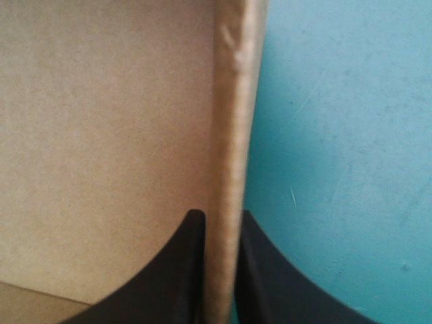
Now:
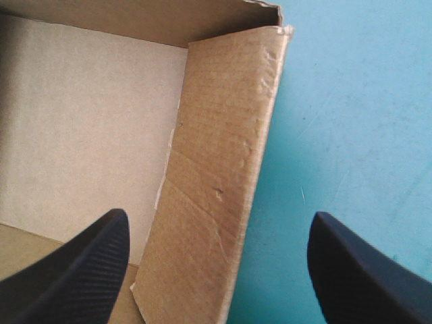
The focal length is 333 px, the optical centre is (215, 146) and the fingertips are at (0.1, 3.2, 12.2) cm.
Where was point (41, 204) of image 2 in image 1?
out of view
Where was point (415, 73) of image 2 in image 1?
[430, 39]
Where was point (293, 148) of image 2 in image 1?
[280, 141]
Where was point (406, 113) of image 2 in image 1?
[421, 91]
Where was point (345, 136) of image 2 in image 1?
[343, 123]
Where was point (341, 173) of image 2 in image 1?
[340, 170]
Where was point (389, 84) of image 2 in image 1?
[399, 53]
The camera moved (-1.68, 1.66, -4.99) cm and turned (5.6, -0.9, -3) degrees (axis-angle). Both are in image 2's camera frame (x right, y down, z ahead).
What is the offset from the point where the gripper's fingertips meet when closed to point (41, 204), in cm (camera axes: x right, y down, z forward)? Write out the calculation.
Same point in image 1: out of view, so can't triangulate
Depth by eye ≈ 28.1 cm
Right of the camera ≈ -14.5 cm
Down from the camera ≈ 4.9 cm
Offset = (right, down, depth) − fingertips = (-14.5, 4.9, 28.1) − (0.1, 3.2, 12.2) = (-14.6, 1.7, 15.9) cm
Is that point where the fingertips would close? no
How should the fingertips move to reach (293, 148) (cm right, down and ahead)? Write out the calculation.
Same point in image 1: (280, 141)
Lens distortion: small
Corrected for the turn = (280, 141) rotated by (-5.6, 0.9, 3) degrees = (285, 177)
Shift in y = 177 − 148 = 29 px
Pixels from centre = 177 − 146 = 31 px
Depth = (focal length × move down − pixels from centre × move ahead) / shift = (333 × 1.66 − 31 × (-4.99)) / 29 = (552.78 − (-154.69)) / 29 = 707.47 / 29 = 24.4 cm
Right of the camera = (x − centre x) × depth / focal length = (293 − 215) × 24.4 / 333 = 5.7 cm
Down from the camera = (y − centre y) × depth / focal length = (148 − 146) × 24.4 / 333 = 0.1 cm
Offset = (right, down, depth) − fingertips = (5.7, 0.1, 24.4) − (0.1, 3.2, 12.2) = (5.6, -3.1, 12.2) cm
Is that point where the fingertips would close? no
